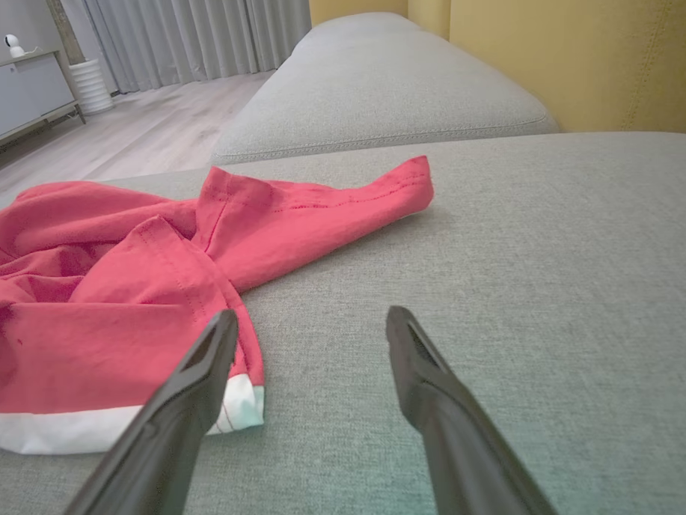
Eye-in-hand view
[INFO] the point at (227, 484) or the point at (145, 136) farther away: The point at (145, 136).
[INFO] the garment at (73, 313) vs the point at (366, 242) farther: The point at (366, 242).
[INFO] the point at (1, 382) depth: 5.7 inches.
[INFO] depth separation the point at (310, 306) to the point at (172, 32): 120.1 inches.
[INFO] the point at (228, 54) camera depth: 131.5 inches.
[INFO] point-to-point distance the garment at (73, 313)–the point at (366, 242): 6.4 inches.
